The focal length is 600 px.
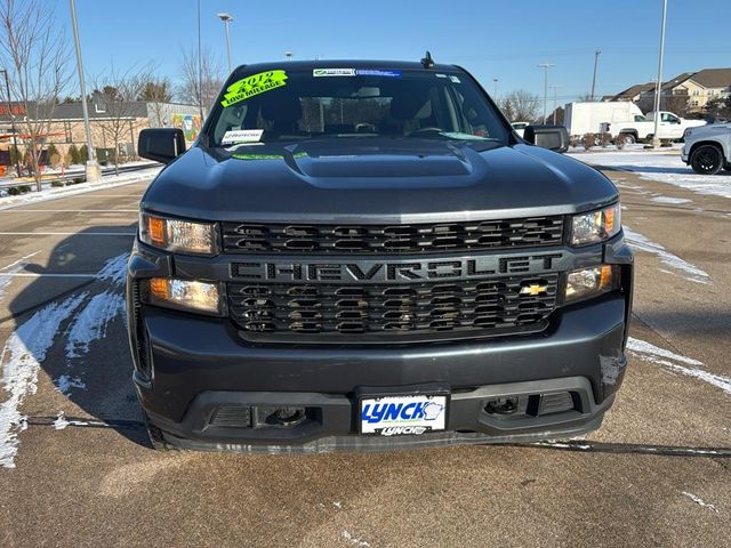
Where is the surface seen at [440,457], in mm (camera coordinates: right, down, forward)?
(345, 844, 2758)

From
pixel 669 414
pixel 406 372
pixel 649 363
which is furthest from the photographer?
pixel 649 363

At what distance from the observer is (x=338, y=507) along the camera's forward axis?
7.94 ft

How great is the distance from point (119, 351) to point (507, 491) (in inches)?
110

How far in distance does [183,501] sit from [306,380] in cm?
88

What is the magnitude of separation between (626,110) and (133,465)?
164 feet

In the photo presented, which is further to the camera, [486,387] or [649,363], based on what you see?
[649,363]

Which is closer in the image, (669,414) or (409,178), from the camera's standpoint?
(409,178)

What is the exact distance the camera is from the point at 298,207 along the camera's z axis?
2.07m

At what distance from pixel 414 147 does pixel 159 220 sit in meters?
1.23

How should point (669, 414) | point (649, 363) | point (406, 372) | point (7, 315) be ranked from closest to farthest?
point (406, 372), point (669, 414), point (649, 363), point (7, 315)

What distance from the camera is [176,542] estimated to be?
2229 mm

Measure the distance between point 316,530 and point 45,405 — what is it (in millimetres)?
1894

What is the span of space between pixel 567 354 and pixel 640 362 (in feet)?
6.59

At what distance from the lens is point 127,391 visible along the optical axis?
11.3 ft

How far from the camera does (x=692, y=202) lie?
36.9 feet

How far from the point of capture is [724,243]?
24.9ft

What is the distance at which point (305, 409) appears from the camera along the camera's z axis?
2.13 metres

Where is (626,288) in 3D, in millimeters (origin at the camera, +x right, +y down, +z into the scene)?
(1035, 57, 2375)

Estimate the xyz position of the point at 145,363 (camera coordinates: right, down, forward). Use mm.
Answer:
(-823, 335, 2240)

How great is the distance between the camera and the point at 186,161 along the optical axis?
2.69 metres

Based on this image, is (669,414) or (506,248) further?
(669,414)

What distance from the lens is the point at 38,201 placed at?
14.2m
